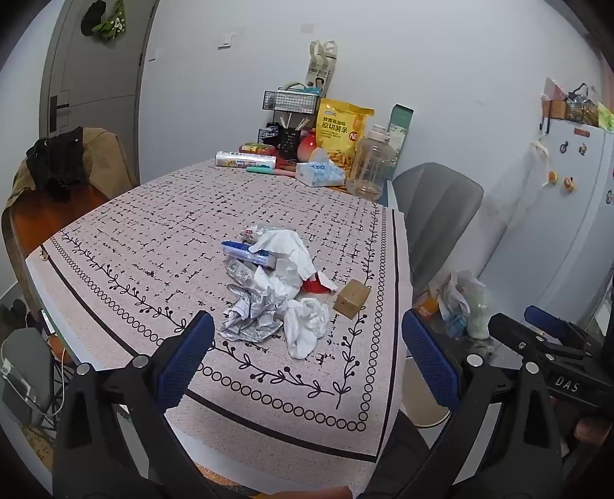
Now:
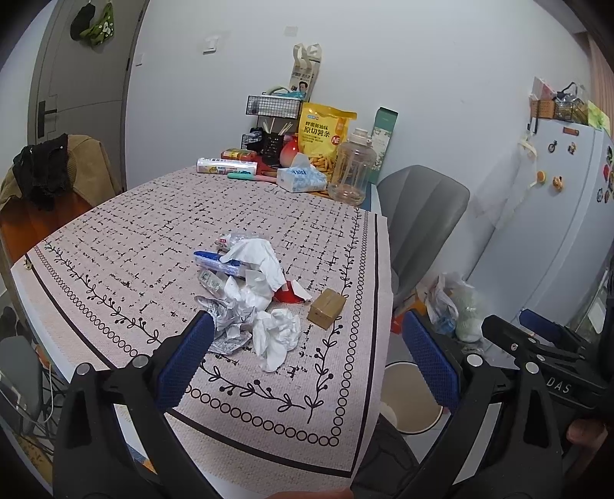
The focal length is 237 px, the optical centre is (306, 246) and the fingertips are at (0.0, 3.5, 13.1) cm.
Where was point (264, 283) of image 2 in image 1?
[295, 273]
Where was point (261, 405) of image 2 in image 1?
[292, 392]
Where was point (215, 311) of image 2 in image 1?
[248, 298]
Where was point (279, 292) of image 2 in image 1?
[307, 282]
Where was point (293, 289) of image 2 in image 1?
[320, 280]
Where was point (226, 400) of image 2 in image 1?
[257, 387]
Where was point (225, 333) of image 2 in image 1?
[256, 321]
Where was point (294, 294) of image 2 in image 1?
[321, 285]
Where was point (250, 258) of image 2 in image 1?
[279, 248]
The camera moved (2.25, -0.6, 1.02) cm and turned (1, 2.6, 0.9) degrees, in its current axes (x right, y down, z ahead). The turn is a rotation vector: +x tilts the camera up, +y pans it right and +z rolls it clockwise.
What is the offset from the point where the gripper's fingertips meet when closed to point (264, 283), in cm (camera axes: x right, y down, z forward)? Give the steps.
Match in image 1: (295, 273)
Lens distortion: small
With the camera's turn undone = (295, 273) rotated by (-1, -2.6, -0.9) degrees = (285, 278)
Disparity in x = 285 - 264 = 21 px
Pixels from centre = 285 - 306 = -21 px
Depth = (focal length * move right - pixels from centre * move ahead) / disparity = (237 * 2.25 - (-21) * 1.02) / 21 = (533.25 - (-21.42)) / 21 = 554.67 / 21 = 26.4 cm
Right of the camera ≈ -4.7 cm
Down from the camera ≈ 4.3 cm
From the fingertips = (right, down, depth) - fingertips = (-4.7, 4.3, 26.4) - (0.0, 3.5, 13.1) = (-4.7, 0.8, 13.3) cm
Between the fingers? no
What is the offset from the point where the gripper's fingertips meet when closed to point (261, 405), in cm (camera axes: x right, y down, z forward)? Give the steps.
Match in image 1: (292, 392)
Lens distortion: too large to triangulate
Depth by eye ≈ 18.8 cm
Right of the camera ≈ -4.4 cm
Down from the camera ≈ 15.5 cm
From the fingertips = (right, down, depth) - fingertips = (-4.4, 15.5, 18.8) - (0.0, 3.5, 13.1) = (-4.4, 12.0, 5.7) cm
Between the fingers? no
